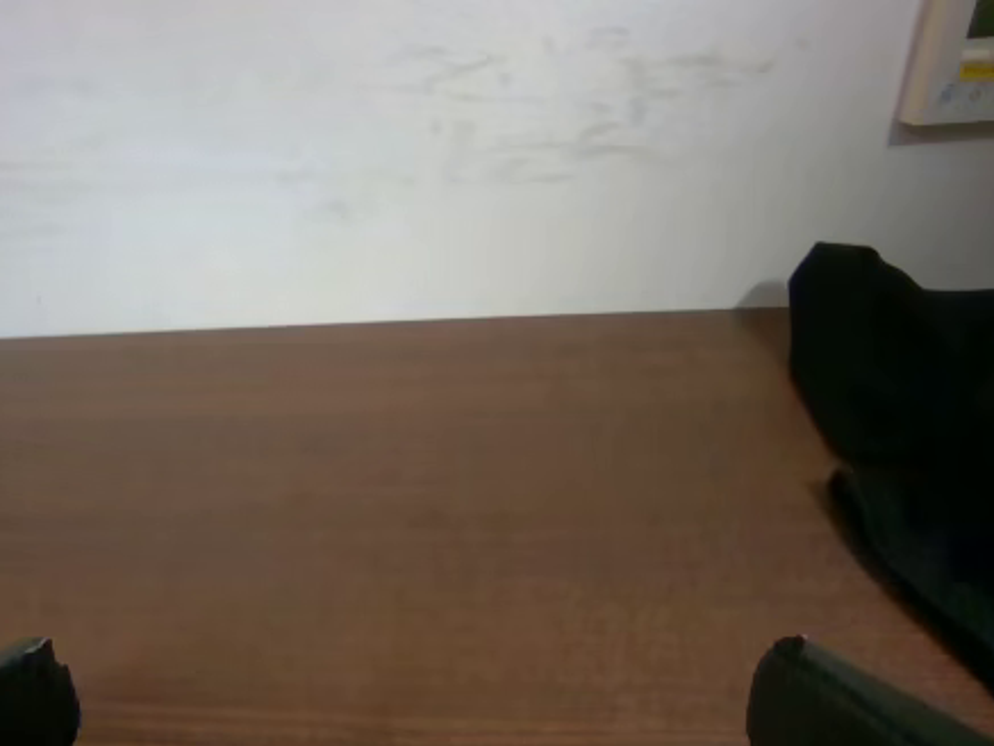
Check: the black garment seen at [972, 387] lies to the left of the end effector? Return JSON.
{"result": false}
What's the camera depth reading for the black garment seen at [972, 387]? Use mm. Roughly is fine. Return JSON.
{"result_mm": 367}
